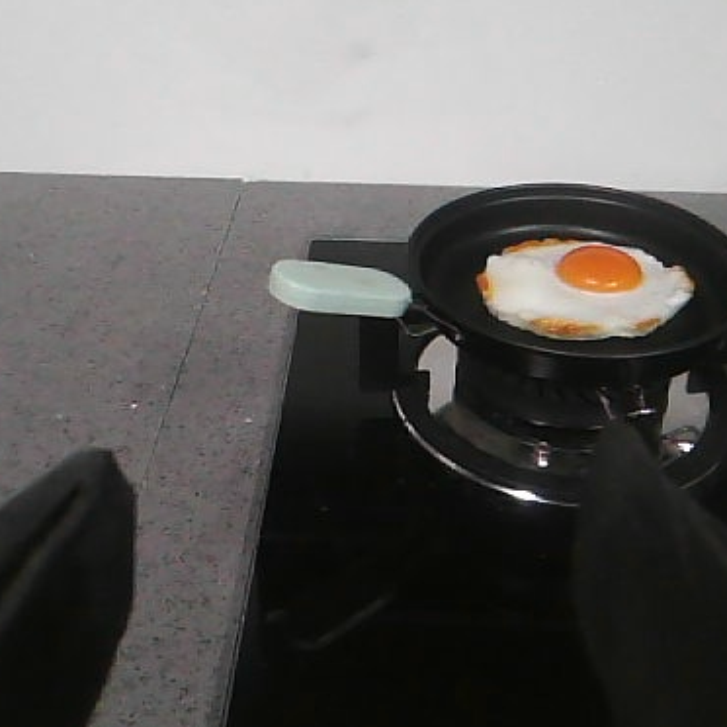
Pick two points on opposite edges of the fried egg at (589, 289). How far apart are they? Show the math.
Physical span ≈ 10.4 cm
Edges: (479, 289), (692, 289)
Span in the image = 692 - 479 = 213 px
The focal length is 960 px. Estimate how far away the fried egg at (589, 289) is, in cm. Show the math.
Distance = focal length · physical span / span in the image = 960 · 10.4 / 213 = 46.9 cm
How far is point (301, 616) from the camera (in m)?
0.39
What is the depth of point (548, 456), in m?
0.46
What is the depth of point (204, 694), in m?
0.37
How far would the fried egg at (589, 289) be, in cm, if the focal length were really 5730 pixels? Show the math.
Distance = focal length · physical span / span in the image = 5730 · 10.4 / 213 = 279.8 cm
